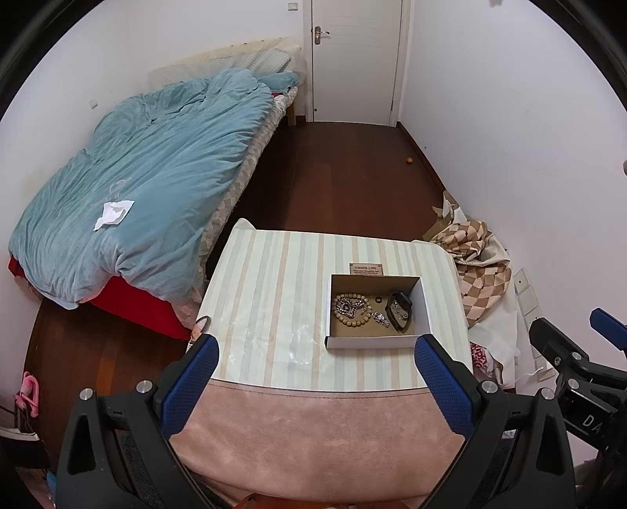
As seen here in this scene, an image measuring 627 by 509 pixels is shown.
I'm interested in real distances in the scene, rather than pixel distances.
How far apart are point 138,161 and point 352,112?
6.872ft

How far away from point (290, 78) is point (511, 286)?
6.640 ft

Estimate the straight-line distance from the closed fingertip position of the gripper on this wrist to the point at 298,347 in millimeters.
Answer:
320

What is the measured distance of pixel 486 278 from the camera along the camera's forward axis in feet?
2.492

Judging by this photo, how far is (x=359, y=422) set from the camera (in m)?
0.342

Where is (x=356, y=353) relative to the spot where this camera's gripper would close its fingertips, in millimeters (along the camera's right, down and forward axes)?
(75, 127, 288)

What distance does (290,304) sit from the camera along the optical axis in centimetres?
48.1

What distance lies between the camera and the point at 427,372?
3.72 inches

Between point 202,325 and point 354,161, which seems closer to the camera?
point 202,325

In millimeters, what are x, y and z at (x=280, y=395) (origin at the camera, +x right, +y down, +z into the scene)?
(-60, 226, 374)

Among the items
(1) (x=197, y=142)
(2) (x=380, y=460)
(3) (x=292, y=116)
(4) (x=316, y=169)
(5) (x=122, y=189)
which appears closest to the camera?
(2) (x=380, y=460)

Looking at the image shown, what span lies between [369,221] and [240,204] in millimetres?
761

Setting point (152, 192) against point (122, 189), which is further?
point (122, 189)

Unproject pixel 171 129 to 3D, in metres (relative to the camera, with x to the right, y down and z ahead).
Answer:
(-0.723, -0.690, 0.910)

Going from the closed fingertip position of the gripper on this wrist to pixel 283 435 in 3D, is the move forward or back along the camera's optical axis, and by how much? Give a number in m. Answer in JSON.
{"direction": "forward", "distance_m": 0.199}

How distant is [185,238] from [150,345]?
0.688 metres

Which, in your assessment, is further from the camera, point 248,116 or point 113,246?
point 248,116

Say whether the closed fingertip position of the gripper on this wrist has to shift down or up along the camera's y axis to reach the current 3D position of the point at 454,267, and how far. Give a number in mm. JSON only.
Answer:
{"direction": "up", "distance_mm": 31}

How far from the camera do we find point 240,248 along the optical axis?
1.864ft

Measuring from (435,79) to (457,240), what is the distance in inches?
51.32

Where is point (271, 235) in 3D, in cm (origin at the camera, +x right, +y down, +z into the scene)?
(-10.8, -7.6, 59.2)

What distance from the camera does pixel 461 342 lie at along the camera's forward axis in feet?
1.375

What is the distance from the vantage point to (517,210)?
709 millimetres

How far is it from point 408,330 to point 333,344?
0.160m

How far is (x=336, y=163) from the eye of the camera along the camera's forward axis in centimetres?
163.8

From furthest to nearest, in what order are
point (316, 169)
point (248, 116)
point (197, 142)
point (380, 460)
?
point (316, 169), point (248, 116), point (197, 142), point (380, 460)

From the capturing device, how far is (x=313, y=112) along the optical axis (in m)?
2.090
